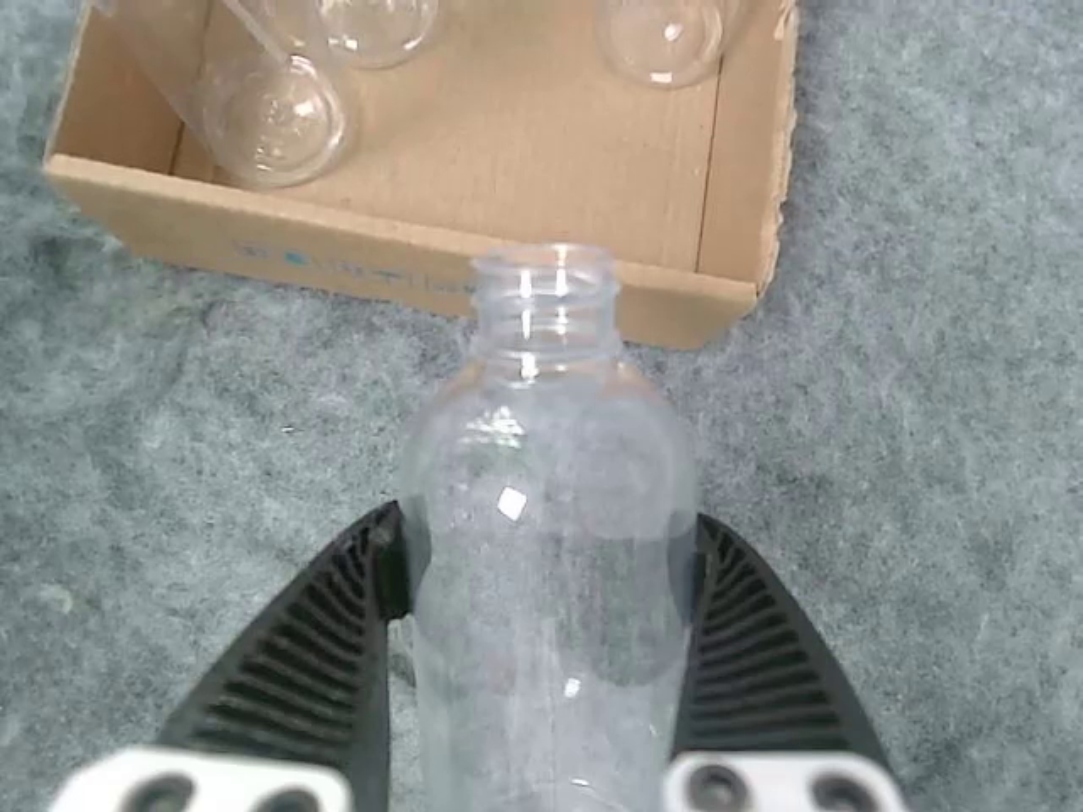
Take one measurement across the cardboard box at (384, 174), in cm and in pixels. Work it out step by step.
True span: about 16.1 cm
Edges: (48, 174), (787, 174)
Span in the image = 787 - 48 = 739 px
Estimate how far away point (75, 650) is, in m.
0.19
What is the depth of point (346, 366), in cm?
21.3
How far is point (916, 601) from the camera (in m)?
0.22
